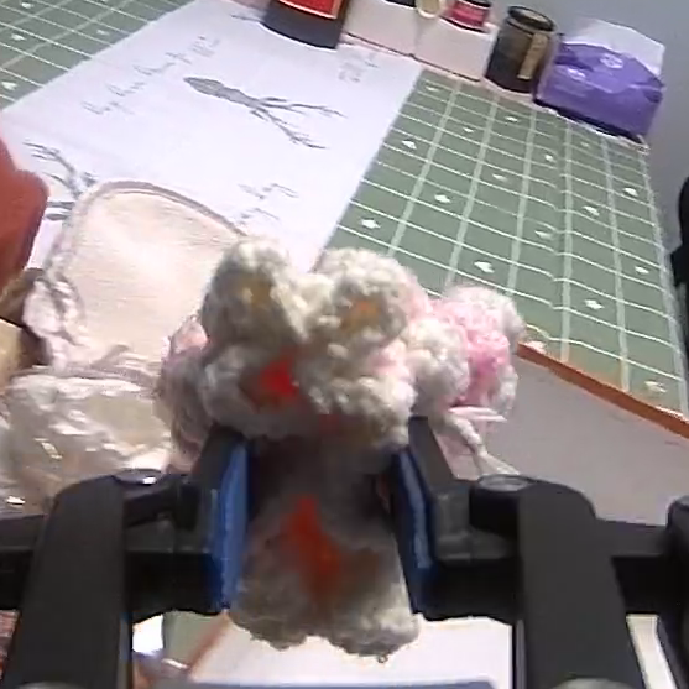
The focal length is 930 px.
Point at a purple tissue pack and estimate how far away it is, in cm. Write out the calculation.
Position in the image: (596, 85)
Endpoints: (546, 68), (659, 107)
Size in the image = √((659 - 546)² + (107 - 68)²) = 120 px
Physical size ≈ 15.1 cm
Distance from the camera = focal length · physical size / size in the image = 930 · 15.1 / 120 = 117.0 cm
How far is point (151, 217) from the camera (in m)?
0.473
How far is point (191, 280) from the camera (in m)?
0.471
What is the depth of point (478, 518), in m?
0.099
